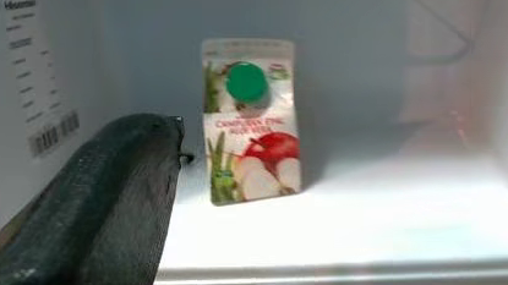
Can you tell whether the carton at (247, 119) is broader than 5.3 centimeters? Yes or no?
yes

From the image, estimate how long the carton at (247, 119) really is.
approximately 12.0 centimeters

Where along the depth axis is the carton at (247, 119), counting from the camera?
approximately 35.8 centimeters

